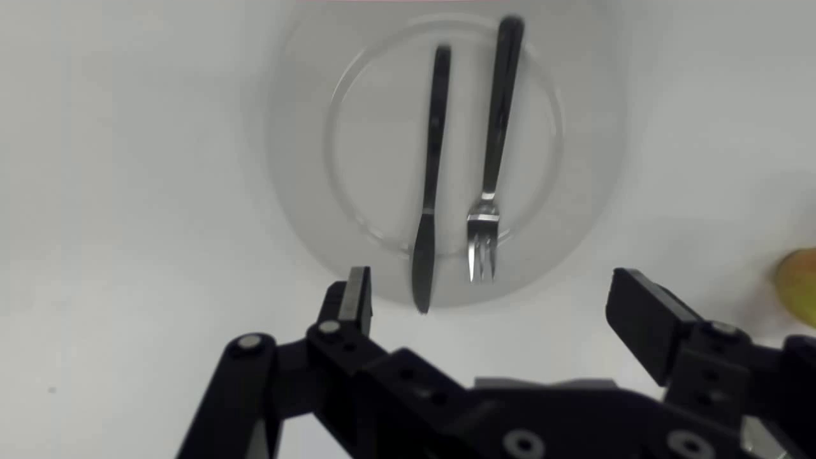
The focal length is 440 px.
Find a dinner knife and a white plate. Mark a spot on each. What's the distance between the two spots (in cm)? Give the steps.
Dinner knife: pixel (434, 150), depth ≈ 32.7 cm
White plate: pixel (299, 159), depth ≈ 32.4 cm
Difference in the image plane ≈ 10.1 cm
Depth difference = 32.7 - 32.4 = 0.3 cm
Distance = √(difference in the image plane² + depth difference²) = √(10.1² + 0.3²) = 10.1 cm
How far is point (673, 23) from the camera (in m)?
0.298
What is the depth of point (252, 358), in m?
0.104
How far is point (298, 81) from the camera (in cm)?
29.8
